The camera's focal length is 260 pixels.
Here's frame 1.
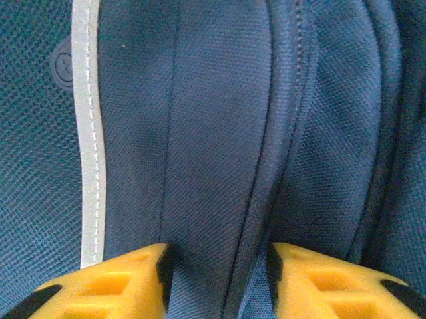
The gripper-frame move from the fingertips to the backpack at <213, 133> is 0.00 m left, 0.04 m up and 0.01 m forward.
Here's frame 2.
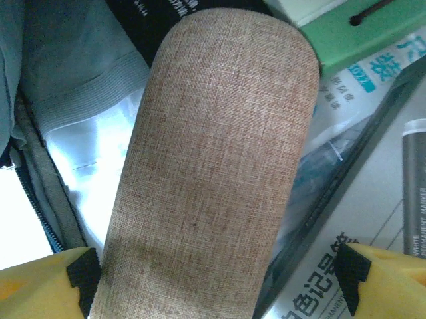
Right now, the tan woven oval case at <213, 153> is 0.04 m from the gripper tips.
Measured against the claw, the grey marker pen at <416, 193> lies right.
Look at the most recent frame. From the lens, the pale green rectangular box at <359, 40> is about 0.10 m away.
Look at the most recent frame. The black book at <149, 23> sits 0.11 m from the gripper's fingertips.
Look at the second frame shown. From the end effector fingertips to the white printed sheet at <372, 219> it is 0.06 m.
